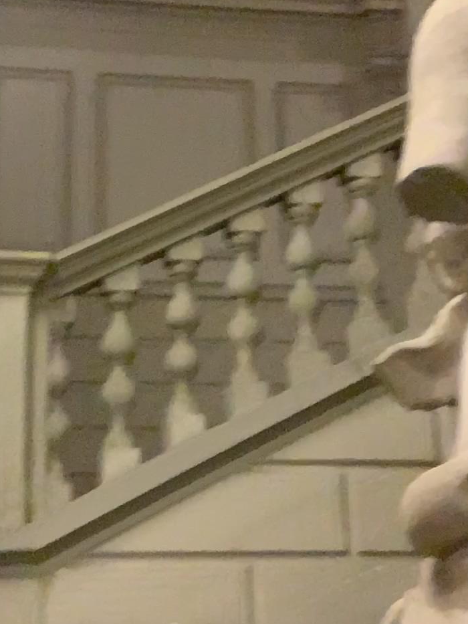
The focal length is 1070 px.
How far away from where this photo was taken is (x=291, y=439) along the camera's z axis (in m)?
3.70

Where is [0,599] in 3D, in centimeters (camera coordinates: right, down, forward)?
(-74, 91, 340)

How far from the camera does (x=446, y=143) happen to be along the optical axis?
7.33 feet

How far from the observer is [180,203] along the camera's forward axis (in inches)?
151

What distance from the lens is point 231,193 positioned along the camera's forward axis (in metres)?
3.85

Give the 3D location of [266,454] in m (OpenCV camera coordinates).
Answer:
(0.11, 0.48, 3.68)

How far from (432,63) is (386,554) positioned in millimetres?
1882

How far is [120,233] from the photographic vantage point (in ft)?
12.4

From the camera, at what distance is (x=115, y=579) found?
3489 mm

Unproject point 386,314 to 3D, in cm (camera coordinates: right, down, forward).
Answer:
(54, 0, 390)

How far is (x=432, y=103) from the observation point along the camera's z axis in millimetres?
2333

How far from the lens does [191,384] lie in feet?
12.3

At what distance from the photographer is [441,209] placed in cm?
231
